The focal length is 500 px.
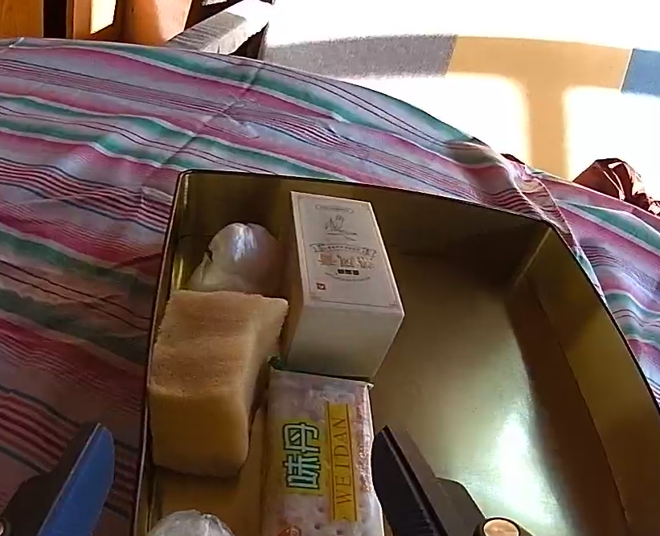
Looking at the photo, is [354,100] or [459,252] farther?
[354,100]

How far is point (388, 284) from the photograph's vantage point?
251mm

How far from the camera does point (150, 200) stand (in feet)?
1.098

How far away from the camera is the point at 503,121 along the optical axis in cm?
97.1

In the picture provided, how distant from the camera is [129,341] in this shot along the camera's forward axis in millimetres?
244

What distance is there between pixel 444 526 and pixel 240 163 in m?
0.359

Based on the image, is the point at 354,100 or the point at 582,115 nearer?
the point at 354,100

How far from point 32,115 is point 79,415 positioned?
12.91 inches

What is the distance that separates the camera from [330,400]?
0.731 feet

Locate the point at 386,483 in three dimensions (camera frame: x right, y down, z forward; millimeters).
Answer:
(14, 48, 105)

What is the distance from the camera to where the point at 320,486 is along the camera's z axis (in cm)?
18.7

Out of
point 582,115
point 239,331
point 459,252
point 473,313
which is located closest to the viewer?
point 239,331

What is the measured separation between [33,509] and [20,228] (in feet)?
0.893

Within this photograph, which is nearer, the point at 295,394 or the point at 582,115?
the point at 295,394

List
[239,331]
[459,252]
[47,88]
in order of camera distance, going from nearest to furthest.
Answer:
1. [239,331]
2. [459,252]
3. [47,88]

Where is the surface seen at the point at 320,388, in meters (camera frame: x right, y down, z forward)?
(-0.004, 0.056, 0.227)

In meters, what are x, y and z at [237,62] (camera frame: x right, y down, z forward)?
(-0.095, -0.231, 0.511)

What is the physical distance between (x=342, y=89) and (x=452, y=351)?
32.9 cm

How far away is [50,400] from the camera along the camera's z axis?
0.202 m

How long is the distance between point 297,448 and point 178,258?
0.448ft

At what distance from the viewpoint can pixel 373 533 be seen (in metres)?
0.179

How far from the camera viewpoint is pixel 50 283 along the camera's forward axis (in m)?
0.257

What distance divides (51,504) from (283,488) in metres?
0.125
